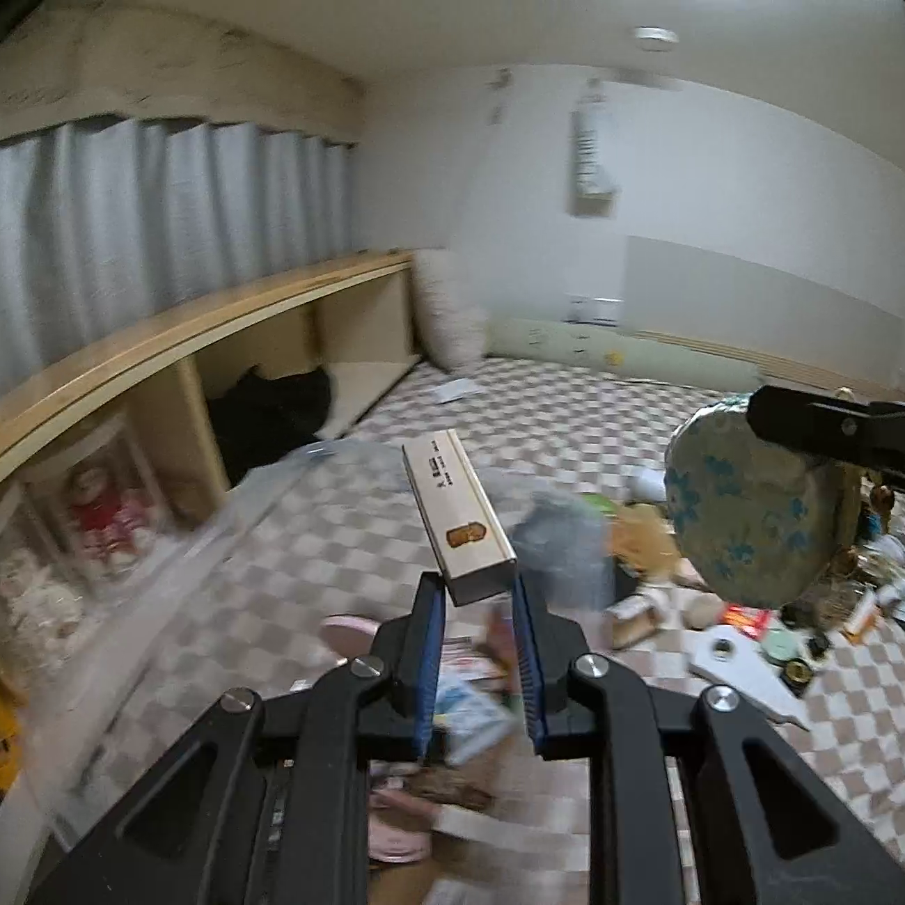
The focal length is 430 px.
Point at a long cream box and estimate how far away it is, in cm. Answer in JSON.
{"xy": [459, 516], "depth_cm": 12.3}
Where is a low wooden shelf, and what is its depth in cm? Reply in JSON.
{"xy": [152, 349], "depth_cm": 33.0}
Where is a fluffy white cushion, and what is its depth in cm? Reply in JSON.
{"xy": [448, 314], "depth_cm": 101.5}
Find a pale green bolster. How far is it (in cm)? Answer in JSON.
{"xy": [619, 349], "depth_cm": 117.6}
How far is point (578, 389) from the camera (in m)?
1.077
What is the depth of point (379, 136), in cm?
102.7
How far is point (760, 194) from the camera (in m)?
0.875
